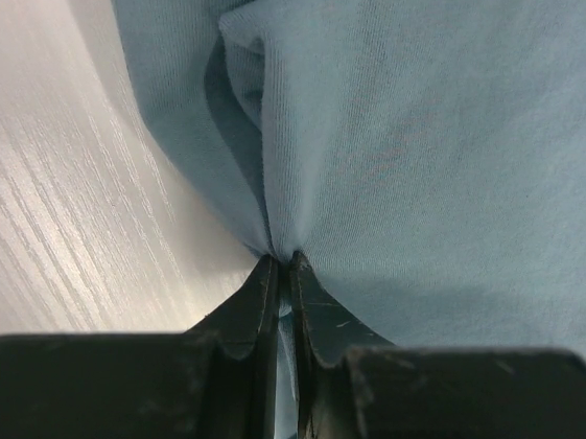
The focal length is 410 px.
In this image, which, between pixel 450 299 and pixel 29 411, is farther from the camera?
pixel 450 299

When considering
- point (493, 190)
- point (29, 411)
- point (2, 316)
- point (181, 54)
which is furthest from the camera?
point (493, 190)

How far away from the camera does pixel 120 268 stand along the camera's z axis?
0.133m

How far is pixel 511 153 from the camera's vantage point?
145mm

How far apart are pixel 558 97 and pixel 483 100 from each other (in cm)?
2.8

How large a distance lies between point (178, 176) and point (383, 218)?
70 millimetres

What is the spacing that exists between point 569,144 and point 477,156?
0.036 m

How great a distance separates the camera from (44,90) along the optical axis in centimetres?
10.5

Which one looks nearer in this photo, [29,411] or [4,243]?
[29,411]

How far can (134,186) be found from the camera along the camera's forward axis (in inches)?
4.85

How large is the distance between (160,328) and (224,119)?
7.9cm

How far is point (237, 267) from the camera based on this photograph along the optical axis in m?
0.146

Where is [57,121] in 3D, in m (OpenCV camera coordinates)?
(-0.065, -0.027, 0.109)

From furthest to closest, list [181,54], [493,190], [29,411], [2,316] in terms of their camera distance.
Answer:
[493,190] → [2,316] → [181,54] → [29,411]

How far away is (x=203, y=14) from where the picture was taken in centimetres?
10.3

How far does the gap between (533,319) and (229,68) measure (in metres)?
0.169

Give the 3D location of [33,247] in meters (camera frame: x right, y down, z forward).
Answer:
(-0.079, 0.008, 0.121)

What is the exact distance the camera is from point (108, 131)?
0.115 m

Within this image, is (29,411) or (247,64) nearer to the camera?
(29,411)

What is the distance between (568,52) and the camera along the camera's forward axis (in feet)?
0.437

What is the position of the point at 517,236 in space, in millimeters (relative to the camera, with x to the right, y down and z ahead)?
(87, 7, 160)

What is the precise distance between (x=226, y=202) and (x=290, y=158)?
0.96 inches

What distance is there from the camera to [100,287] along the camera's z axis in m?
0.133
